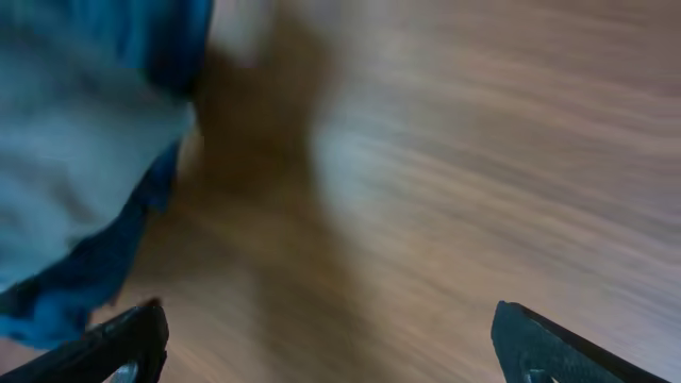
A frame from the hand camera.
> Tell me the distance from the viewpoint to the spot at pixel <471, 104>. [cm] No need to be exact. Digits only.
28
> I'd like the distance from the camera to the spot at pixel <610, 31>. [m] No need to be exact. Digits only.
0.25
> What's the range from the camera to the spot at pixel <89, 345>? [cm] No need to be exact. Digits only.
7
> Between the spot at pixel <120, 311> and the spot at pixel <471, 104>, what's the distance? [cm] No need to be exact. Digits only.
45
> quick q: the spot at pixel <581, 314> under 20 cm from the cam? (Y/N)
N.
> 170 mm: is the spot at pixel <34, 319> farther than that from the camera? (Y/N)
Y.
